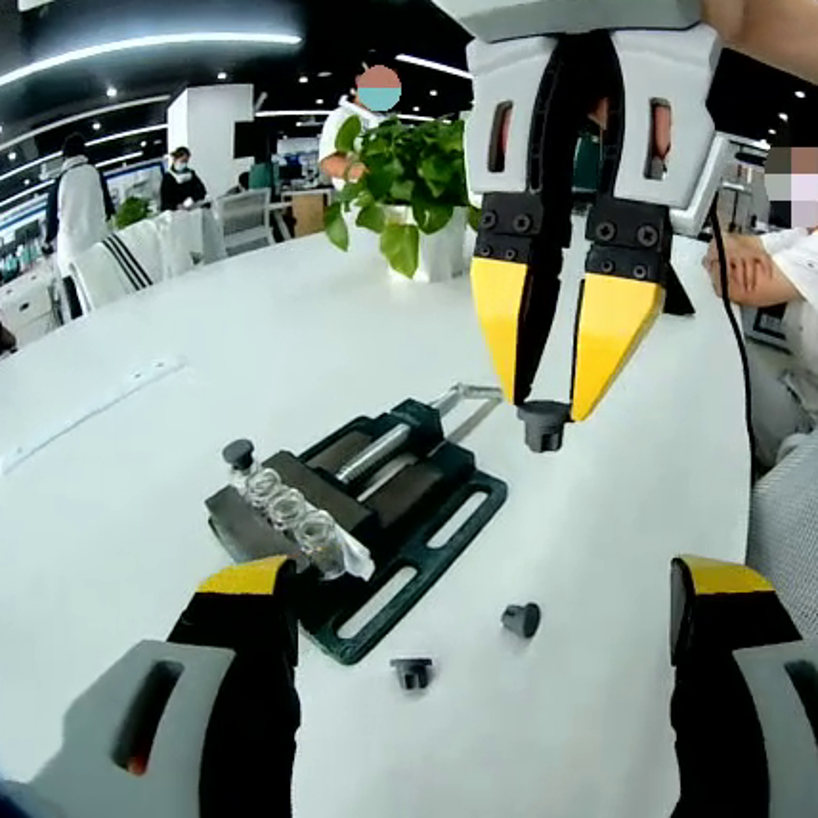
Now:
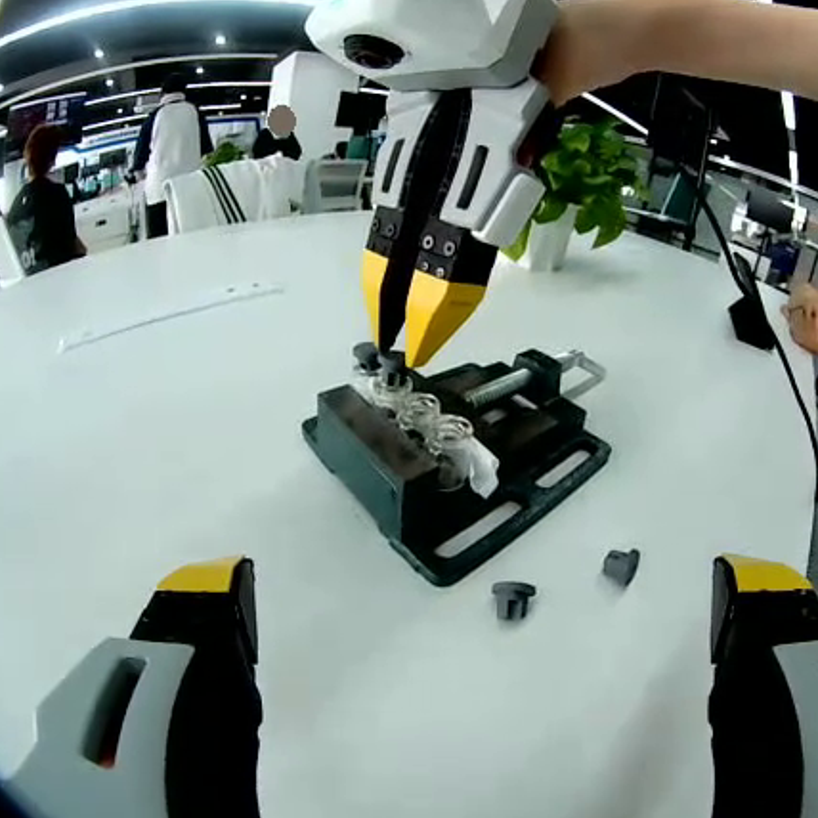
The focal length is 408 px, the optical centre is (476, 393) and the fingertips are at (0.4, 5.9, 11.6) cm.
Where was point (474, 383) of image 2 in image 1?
[352, 450]
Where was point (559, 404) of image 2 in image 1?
[444, 451]
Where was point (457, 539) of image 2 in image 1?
[357, 617]
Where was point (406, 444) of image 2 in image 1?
[283, 544]
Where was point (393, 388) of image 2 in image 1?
[261, 488]
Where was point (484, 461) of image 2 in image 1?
[354, 549]
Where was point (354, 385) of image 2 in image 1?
[234, 484]
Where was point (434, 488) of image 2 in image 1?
[319, 578]
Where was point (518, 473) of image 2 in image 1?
[407, 538]
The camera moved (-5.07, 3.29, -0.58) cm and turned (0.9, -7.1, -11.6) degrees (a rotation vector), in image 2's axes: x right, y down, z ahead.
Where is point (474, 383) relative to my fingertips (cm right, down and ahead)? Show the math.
In image 1: (352, 450)
Lens distortion: small
With the camera's turn undone = (352, 450) rotated by (-0.9, 7.1, 11.6) degrees = (396, 434)
Shift in x = 396 - 474 = -78 px
Pixels from centre = 396 - 476 = -80 px
Depth = (focal length × move right - pixels from centre × move ahead) / shift = (408 × (-5.07) - (-80) × (-0.58)) / (-78) = (-2068.56 - 46.4) / (-78) = -2114.96 / (-78) = 27.1 cm
Right of the camera = (x - centre x) × depth / focal length = (474 - 476) × 27.1 / 408 = -0.1 cm
Down from the camera = (y - centre y) × depth / focal length = (383 - 393) × 27.1 / 408 = -0.7 cm
Offset = (right, down, depth) - fingertips = (-0.1, -0.7, 27.1) - (0.4, 5.9, 11.6) = (-0.5, -6.6, 15.5) cm
Would closing now pinch that exact spot? no
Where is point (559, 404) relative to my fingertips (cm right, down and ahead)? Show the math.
In image 1: (444, 451)
Lens distortion: small
With the camera's turn undone = (444, 451) rotated by (-0.9, 7.1, 11.6) degrees = (483, 455)
Shift in x = 483 - 559 = -76 px
Pixels from centre = 483 - 476 = 7 px
Depth = (focal length × move right - pixels from centre × move ahead) / shift = (408 × (-5.07) - 7 × (-0.58)) / (-76) = (-2068.56 - (-4.06)) / (-76) = -2064.5 / (-76) = 27.2 cm
Right of the camera = (x - centre x) × depth / focal length = (559 - 476) × 27.2 / 408 = 5.5 cm
Down from the camera = (y - centre y) × depth / focal length = (404 - 393) × 27.2 / 408 = 0.7 cm
Offset = (right, down, depth) - fingertips = (5.5, 0.7, 27.2) - (0.4, 5.9, 11.6) = (5.1, -5.2, 15.6) cm
Would closing now pinch that exact spot? no
